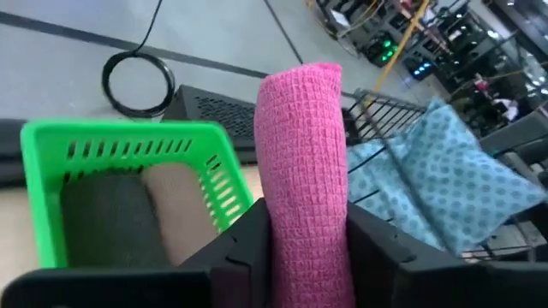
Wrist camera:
Question: What's the planar correction from the current tool axis to the brown roll located at (185,205)? Measure in centimeters.
Answer: left: 7.1 cm, down: 3.8 cm

Question: Lateral shift needed to align the end effector with the pink roll located at (301,162)? Measure in centimeters.
Answer: left: 0.2 cm

Question: Point the gripper at the pink roll located at (301,162): going by the camera picture, up or down?
Answer: up

Question: In a straight line, how far is the black roll located at (108,223) from the fingertips? Measure in centimeters.
Answer: 11.0 cm

